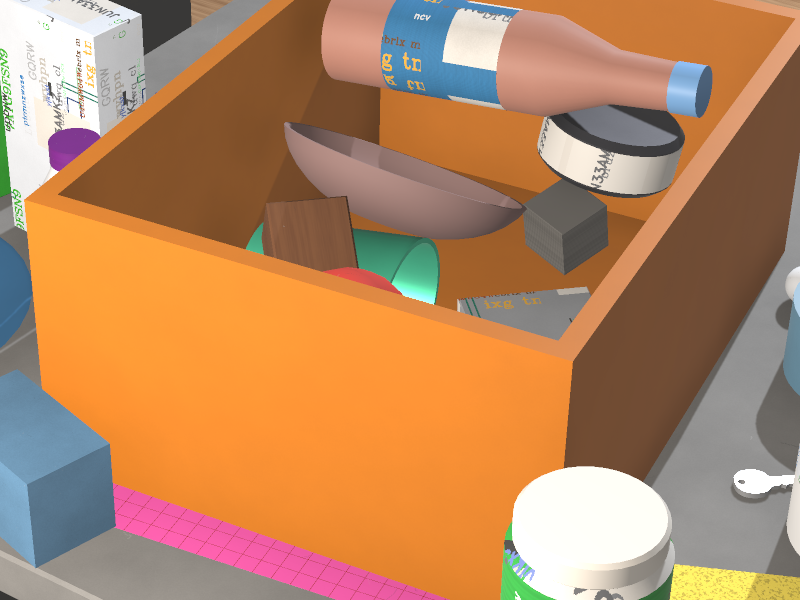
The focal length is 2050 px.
Let me know how far beyond the jar seen at 588,539 the point at 560,106 sits along the viewing direction. Answer in millimeters. Approximately 301 mm.
Is the bowl seen at 396,191 more remote from the camera than the point at 563,551? Yes or no? yes
What's the depth of the bottle seen at 500,59 in this frame? Answer in millimeters. Estimated at 1185 mm.
I wonder if the block seen at 49,474 is further away from the camera than the point at 381,136. Yes or no? no
What's nearer the camera in this picture, the point at 10,465 or the point at 625,136? I'd say the point at 10,465.
